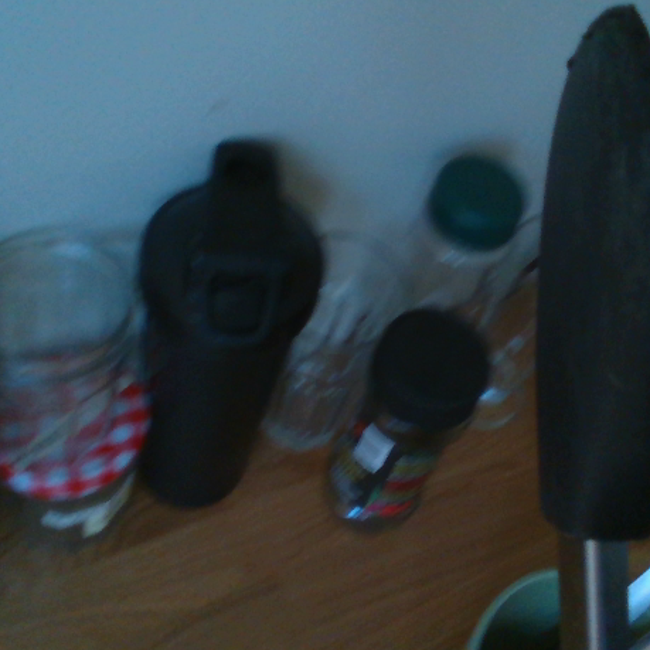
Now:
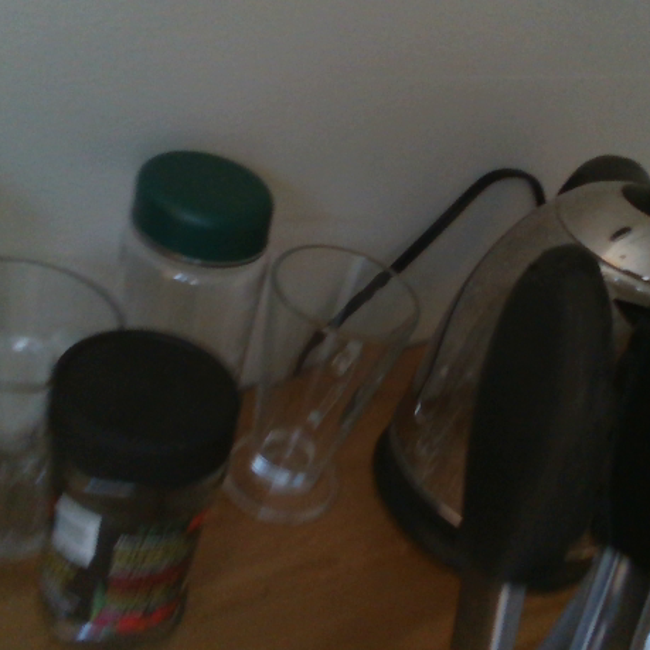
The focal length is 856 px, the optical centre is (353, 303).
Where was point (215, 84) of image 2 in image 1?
[490, 98]
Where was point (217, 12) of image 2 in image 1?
[499, 52]
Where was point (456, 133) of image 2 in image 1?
out of view
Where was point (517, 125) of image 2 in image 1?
out of view
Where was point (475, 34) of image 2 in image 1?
out of view
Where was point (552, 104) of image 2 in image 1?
out of view
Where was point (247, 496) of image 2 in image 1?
hidden
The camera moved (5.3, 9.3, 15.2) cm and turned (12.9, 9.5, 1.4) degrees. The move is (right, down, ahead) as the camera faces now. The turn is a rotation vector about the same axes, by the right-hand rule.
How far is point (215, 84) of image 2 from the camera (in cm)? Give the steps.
Same point in image 1: (490, 98)
Lens distortion: small
Without the rotation = (490, 98) rotated by (-12.9, -9.5, -1.4) degrees = (342, 295)
Parallax in y = 295 − 84 = 211 px
Pixels from centre = 295 − 303 = -8 px
Depth = (focal length × move down − pixels from centre × move ahead) ÷ parallax = (856 × 9.3 − (-8) × 15.2) ÷ 211 = (7960.8 − (-121.6)) ÷ 211 = 8082.4 ÷ 211 = 38.3 cm
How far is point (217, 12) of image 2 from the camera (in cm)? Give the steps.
Same point in image 1: (499, 52)
Lens distortion: small
Without the rotation = (499, 52) rotated by (-12.9, -9.5, -1.4) degrees = (349, 252)
Parallax in y = 252 − 12 = 240 px
Pixels from centre = 252 − 303 = -51 px
Depth = (focal length × move down − pixels from centre × move ahead) ÷ parallax = (856 × 9.3 − (-51) × 15.2) ÷ 240 = (7960.8 − (-775.2)) ÷ 240 = 8736 ÷ 240 = 36.4 cm
